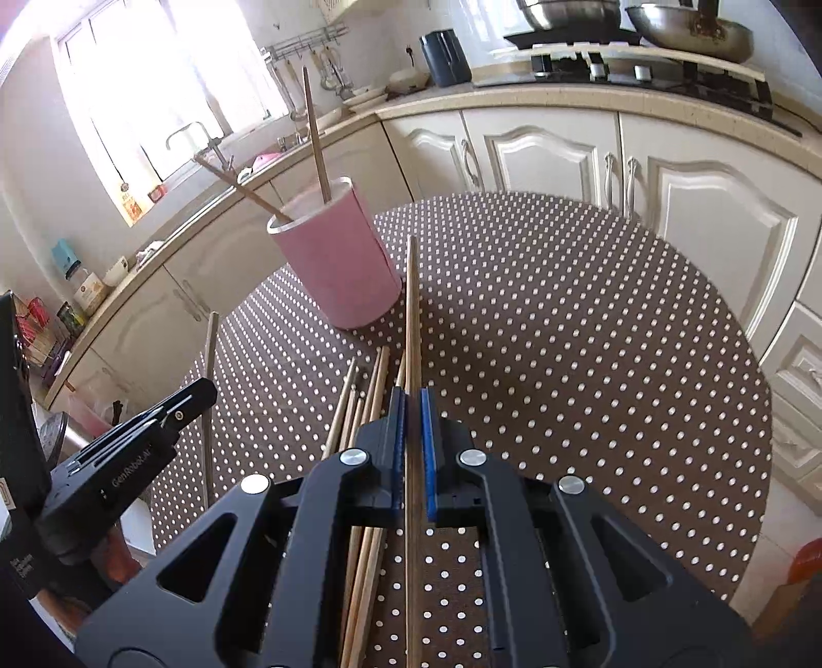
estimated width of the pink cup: 8 cm
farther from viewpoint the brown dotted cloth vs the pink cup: the pink cup
